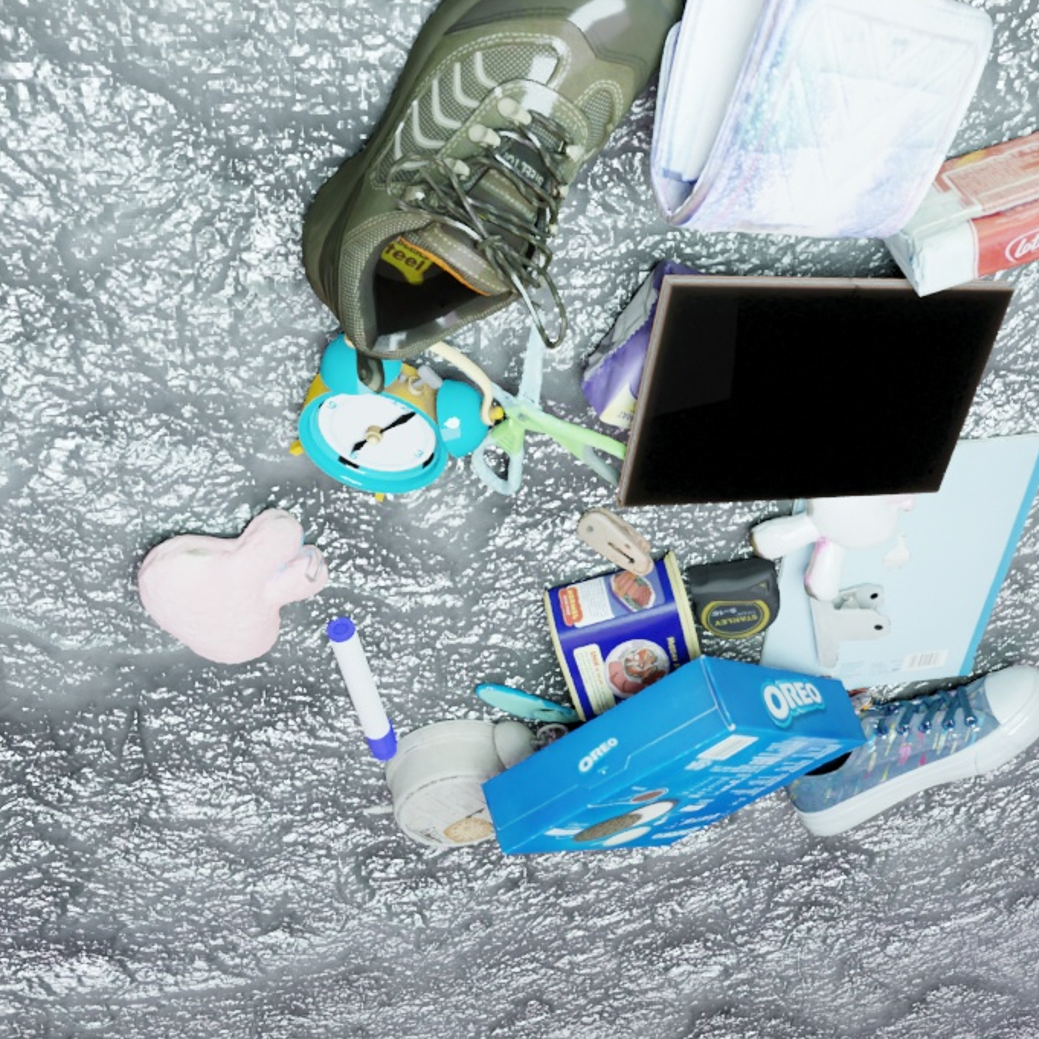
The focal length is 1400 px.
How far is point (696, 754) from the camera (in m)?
0.979
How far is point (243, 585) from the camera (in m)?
0.827
